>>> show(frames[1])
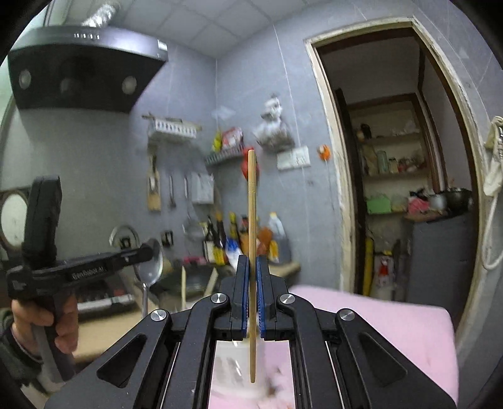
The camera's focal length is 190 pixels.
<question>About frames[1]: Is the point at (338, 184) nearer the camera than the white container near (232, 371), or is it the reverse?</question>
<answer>The white container near (232, 371), I think.</answer>
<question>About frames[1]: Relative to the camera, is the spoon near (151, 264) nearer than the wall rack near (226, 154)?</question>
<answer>yes</answer>
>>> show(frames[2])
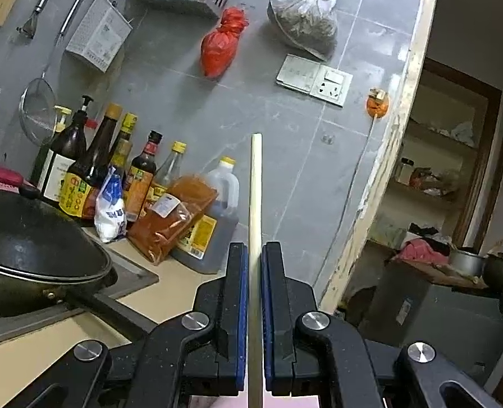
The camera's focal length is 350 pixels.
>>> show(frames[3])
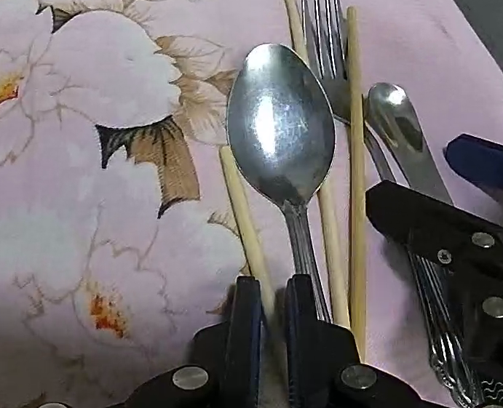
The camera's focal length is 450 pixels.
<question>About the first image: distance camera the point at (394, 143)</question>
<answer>Approximately 153.0 cm.</answer>
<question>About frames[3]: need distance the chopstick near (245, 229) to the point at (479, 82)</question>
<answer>About 17.9 cm.</answer>
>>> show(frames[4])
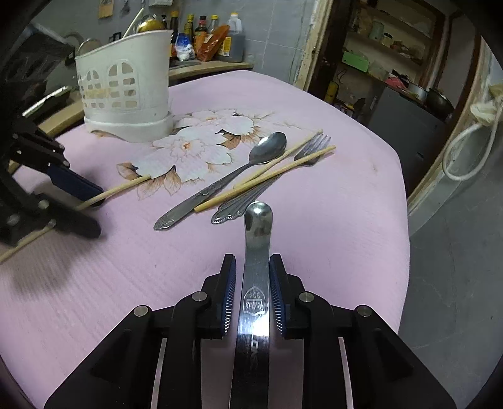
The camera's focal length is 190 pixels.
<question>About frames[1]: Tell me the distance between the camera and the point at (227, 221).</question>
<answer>About 117.1 cm.</answer>
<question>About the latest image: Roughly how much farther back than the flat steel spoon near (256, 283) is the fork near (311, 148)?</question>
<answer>My estimate is 11.4 cm.</answer>
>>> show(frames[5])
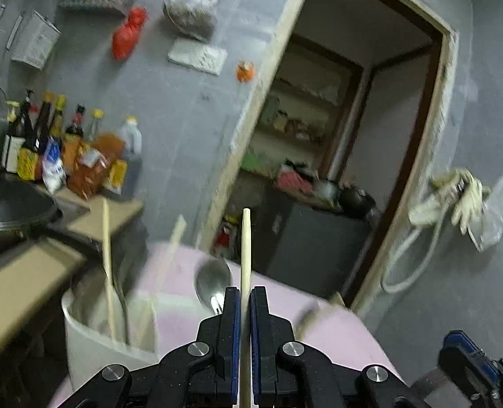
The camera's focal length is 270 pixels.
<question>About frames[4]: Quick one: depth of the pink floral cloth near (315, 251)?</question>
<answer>13.1 cm from the camera.</answer>
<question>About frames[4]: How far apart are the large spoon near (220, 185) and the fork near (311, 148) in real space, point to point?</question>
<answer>My estimate is 13.2 cm.</answer>
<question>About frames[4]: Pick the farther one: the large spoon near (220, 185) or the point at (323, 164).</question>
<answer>My answer is the point at (323, 164).</answer>
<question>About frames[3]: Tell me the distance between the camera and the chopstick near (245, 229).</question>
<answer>Somewhere near 13.2 cm.</answer>
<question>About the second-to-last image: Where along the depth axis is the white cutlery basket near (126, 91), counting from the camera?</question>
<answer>Somewhere near 14.9 cm.</answer>
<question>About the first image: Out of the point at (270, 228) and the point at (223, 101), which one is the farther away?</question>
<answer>It would be the point at (223, 101).</answer>
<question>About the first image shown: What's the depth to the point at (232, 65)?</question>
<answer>113.0 cm or so.</answer>
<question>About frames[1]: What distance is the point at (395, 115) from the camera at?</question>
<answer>Around 144.7 cm.</answer>
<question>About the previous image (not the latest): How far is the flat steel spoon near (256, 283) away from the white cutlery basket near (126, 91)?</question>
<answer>Somewhere around 22.5 cm.</answer>
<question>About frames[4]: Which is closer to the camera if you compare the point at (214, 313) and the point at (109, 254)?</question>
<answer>Looks like the point at (214, 313).</answer>
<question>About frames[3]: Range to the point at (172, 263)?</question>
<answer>The point at (172, 263) sits about 11.6 cm away.</answer>
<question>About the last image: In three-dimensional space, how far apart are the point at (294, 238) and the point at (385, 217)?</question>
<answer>It comes to 45.3 cm.</answer>
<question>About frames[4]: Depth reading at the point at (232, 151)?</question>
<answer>Maybe 20.1 cm.</answer>
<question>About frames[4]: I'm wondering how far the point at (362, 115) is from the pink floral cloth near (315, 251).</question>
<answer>Close to 140.3 cm.</answer>
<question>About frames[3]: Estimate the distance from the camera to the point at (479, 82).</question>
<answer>Depth: 22.6 cm.</answer>
